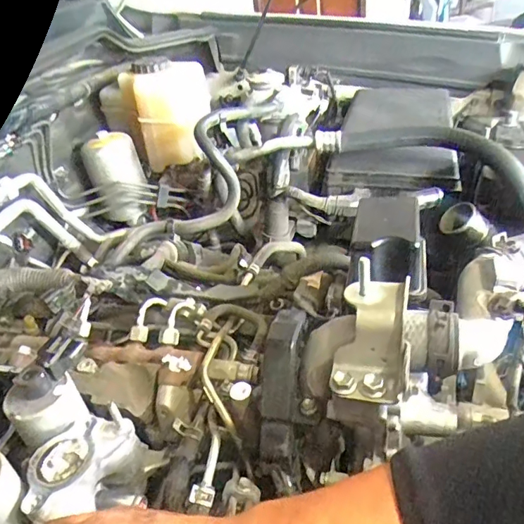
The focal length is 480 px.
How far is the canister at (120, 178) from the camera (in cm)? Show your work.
Endpoints: (100, 131), (135, 226)
True size ~ 15.5 cm
Size in pixels = sqrt((135 - 100)**2 + (226 - 131)**2) = 101 px
Depth = focal length * true size / size in pixels = 480 * 15.5 / 101 = 73.7 cm
